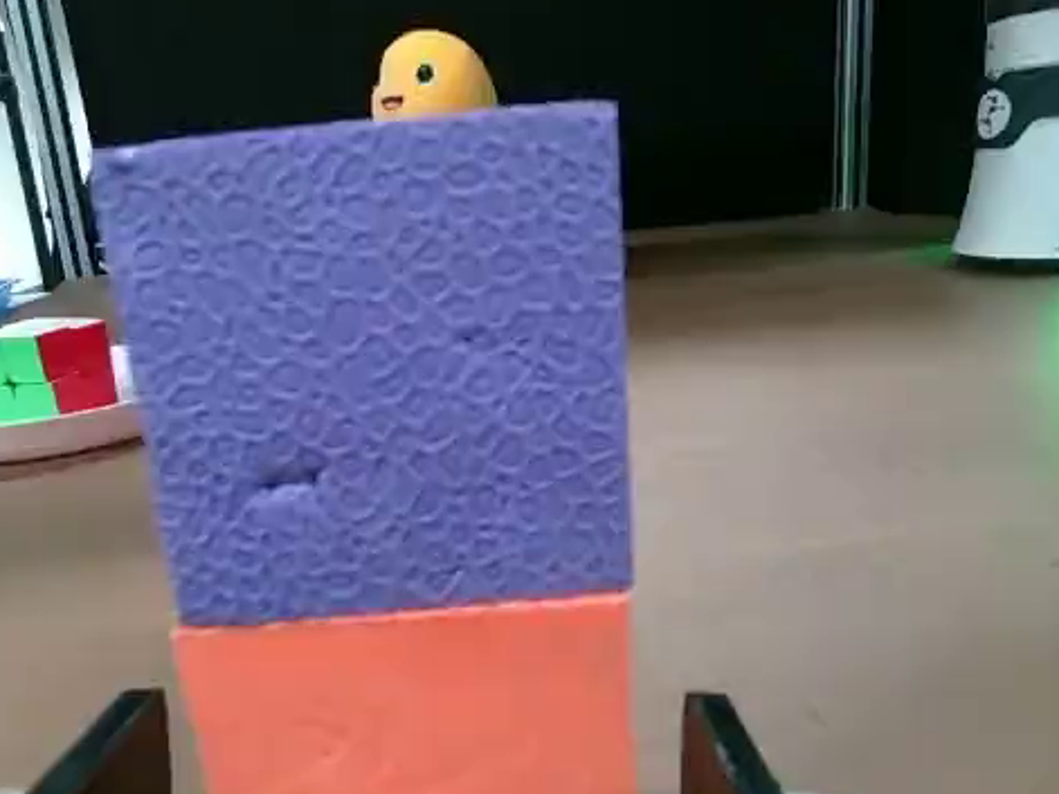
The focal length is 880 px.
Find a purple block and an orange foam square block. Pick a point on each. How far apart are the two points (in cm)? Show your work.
Purple block: pixel (376, 309), depth ≈ 10.1 cm
Orange foam square block: pixel (421, 770), depth ≈ 11.6 cm
Gap across the image ≈ 6.0 cm
Depth gap = 11.6 − 10.1 = 1.5 cm
Total distance = √(gap across the image² + depth gap²) = √(6.0² + 1.5²) = 6.2 cm
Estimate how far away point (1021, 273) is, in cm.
67.9
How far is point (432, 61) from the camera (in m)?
0.775
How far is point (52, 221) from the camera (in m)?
1.220
